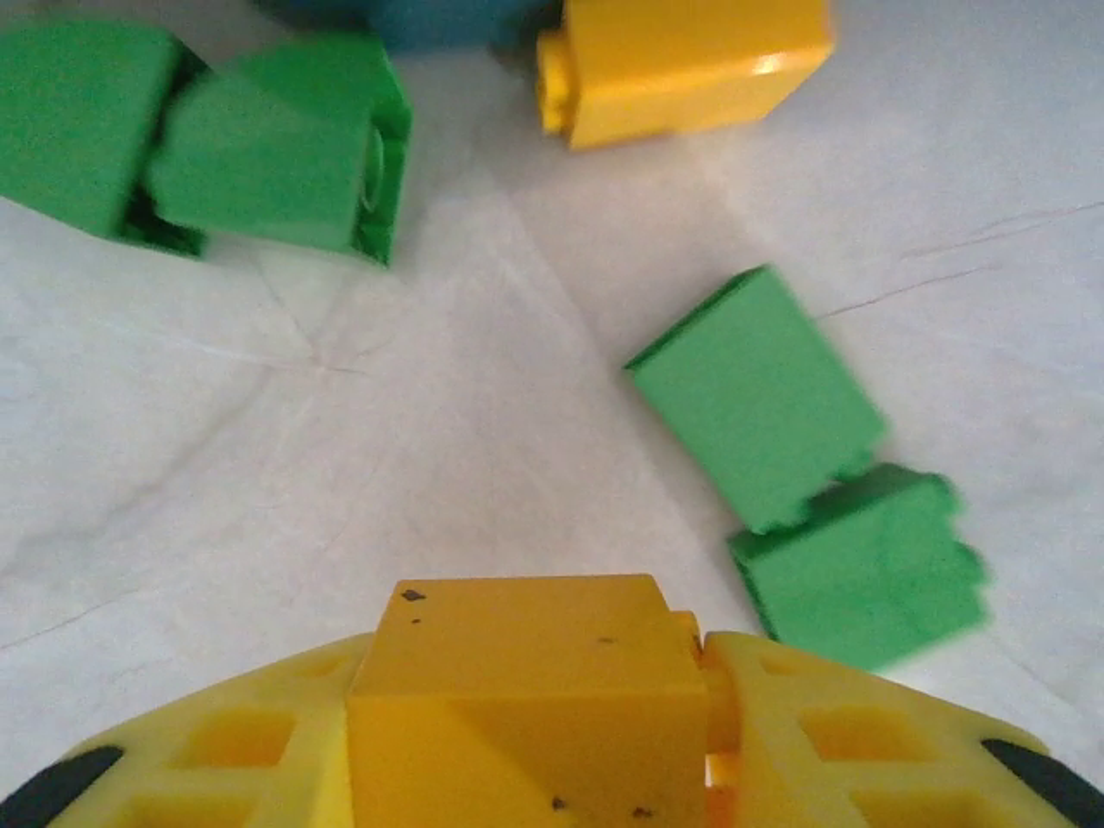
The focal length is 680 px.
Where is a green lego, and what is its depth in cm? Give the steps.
Position in the image: (746, 380)
Edge pixels: (694, 456), (831, 349)
Apparent size = sqrt((831 - 694)^2 + (456 - 349)^2) = 174 px
Actual size: about 3.1 cm
Distance = focal length * actual size / apparent size = 680 * 3.1 / 174 = 12.1 cm
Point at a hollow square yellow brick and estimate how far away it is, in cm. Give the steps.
Position in the image: (535, 702)
Edge pixels: (347, 702), (706, 702)
Apparent size = 706 - 347 = 359 px
Actual size: about 3.7 cm
Distance = focal length * actual size / apparent size = 680 * 3.7 / 359 = 7.0 cm
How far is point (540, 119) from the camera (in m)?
0.130
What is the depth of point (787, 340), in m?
0.120
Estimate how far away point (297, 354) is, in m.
0.133
